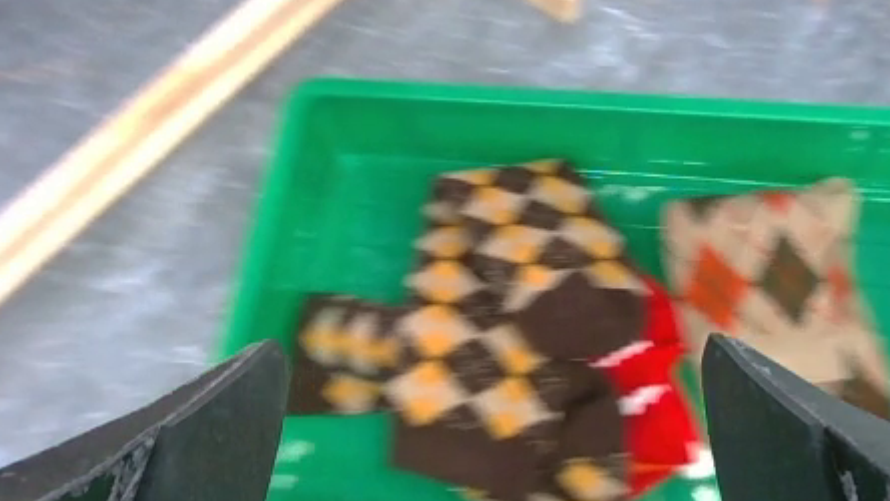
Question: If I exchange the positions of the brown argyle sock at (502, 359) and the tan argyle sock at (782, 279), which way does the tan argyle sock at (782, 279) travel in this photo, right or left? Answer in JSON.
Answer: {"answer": "left"}

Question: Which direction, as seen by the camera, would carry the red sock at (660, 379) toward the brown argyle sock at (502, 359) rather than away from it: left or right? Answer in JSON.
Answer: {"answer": "left"}

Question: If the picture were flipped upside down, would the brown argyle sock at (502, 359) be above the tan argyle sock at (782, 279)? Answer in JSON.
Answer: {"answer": "yes"}

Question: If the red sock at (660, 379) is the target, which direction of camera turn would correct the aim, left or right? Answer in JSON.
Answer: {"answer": "right"}

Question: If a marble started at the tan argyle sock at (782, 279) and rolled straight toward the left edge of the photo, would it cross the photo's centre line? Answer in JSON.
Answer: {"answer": "yes"}

